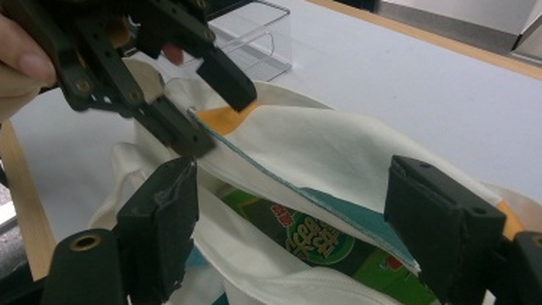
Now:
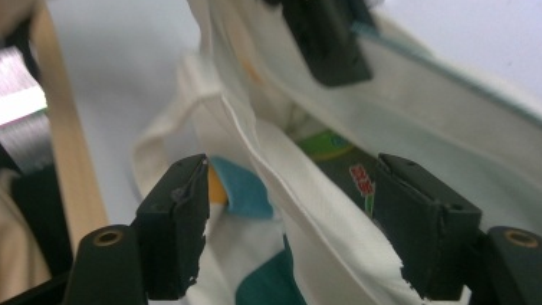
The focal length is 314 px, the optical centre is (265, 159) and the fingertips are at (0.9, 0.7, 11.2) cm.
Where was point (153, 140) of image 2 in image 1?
[106, 212]
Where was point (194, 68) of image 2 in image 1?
[120, 154]
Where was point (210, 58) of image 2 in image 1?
[134, 143]
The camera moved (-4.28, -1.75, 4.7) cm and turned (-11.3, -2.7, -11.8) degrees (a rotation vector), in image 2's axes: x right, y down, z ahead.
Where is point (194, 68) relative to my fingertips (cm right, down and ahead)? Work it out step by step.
Same point in image 1: (120, 154)
Lens distortion: small
Without the rotation = (120, 154) rotated by (11.3, 2.7, 11.8) degrees = (144, 63)
Parallax in x = 144 - 194 = -50 px
Pixels from centre = 144 - 265 = -121 px
Depth = (focal length × move right - pixels from centre × move ahead) / parallax = (314 × (-4.28) - (-121) × 4.7) / (-50) = (-1343.92 - (-568.7)) / (-50) = -775.22 / (-50) = 15.5 cm
Right of the camera = (x - centre x) × depth / focal length = (194 - 265) × 15.5 / 314 = -3.5 cm
Down from the camera = (y - centre y) × depth / focal length = (68 - 159) × 15.5 / 314 = -4.5 cm
Offset = (right, down, depth) - fingertips = (-3.5, -4.5, 15.5) - (0.9, 0.7, 11.2) = (-4.4, -5.2, 4.3) cm
Between the fingers? no
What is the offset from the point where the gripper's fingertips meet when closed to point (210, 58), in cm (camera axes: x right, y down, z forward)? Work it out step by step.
Same point in image 1: (134, 143)
Lens distortion: small
Without the rotation = (134, 143) rotated by (11.3, 2.7, 11.8) degrees = (159, 55)
Parallax in x = 159 - 210 = -51 px
Pixels from centre = 159 - 265 = -106 px
Depth = (focal length × move right - pixels from centre × move ahead) / parallax = (314 × (-4.28) - (-106) × 4.7) / (-51) = (-1343.92 - (-498.2)) / (-51) = -845.72 / (-51) = 16.6 cm
Right of the camera = (x - centre x) × depth / focal length = (210 - 265) × 16.6 / 314 = -2.9 cm
Down from the camera = (y - centre y) × depth / focal length = (58 - 159) × 16.6 / 314 = -5.3 cm
Offset = (right, down, depth) - fingertips = (-2.9, -5.3, 16.6) - (0.9, 0.7, 11.2) = (-3.8, -6.0, 5.4) cm
Between the fingers? no
